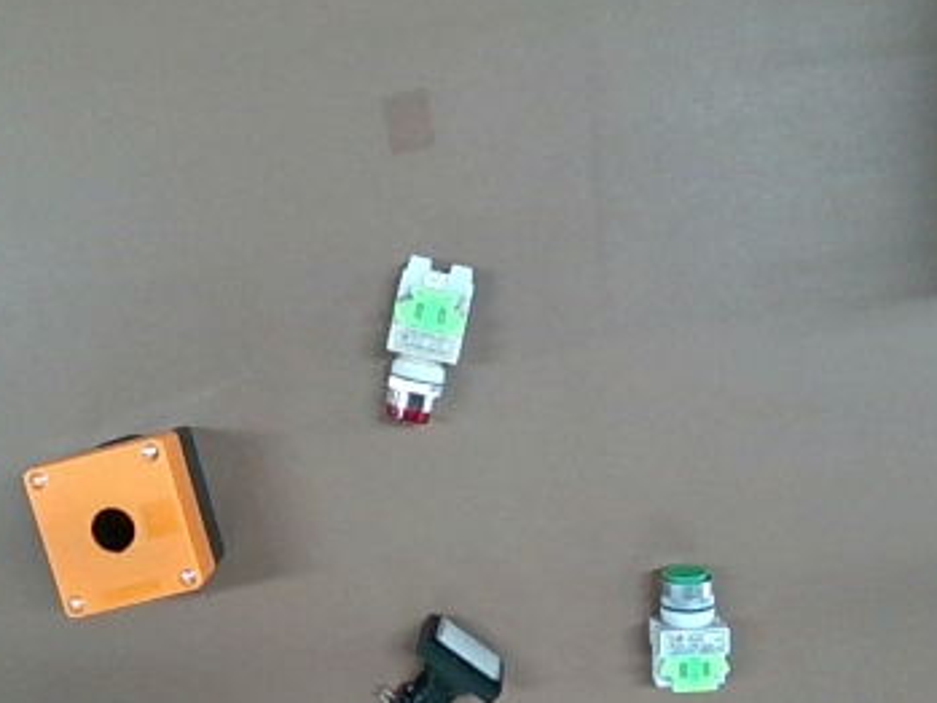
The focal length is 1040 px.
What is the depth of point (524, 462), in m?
0.561
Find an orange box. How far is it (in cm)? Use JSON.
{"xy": [127, 524], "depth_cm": 51.6}
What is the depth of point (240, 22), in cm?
52.4
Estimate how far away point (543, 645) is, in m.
0.578
